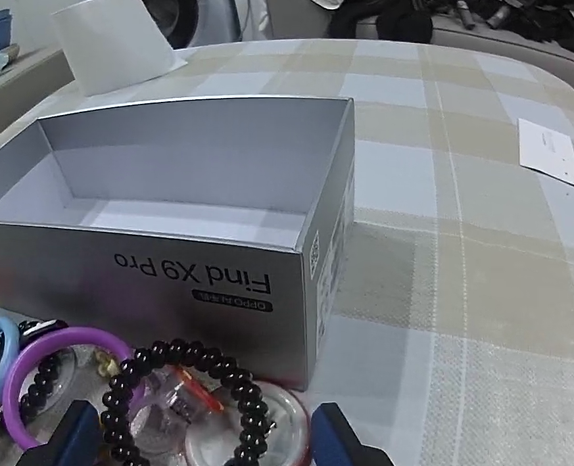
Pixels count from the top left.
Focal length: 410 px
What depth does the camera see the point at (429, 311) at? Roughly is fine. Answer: 16 centimeters
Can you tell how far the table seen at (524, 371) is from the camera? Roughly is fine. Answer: 13 centimeters
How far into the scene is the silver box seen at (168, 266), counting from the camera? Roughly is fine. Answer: 11 centimeters
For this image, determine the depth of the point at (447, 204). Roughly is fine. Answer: 21 centimeters
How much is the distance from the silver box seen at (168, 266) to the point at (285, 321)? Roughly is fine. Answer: 4 centimeters
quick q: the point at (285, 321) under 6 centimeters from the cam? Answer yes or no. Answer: No
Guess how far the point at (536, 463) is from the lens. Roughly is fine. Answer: 10 centimeters
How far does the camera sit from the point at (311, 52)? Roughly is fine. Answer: 45 centimeters
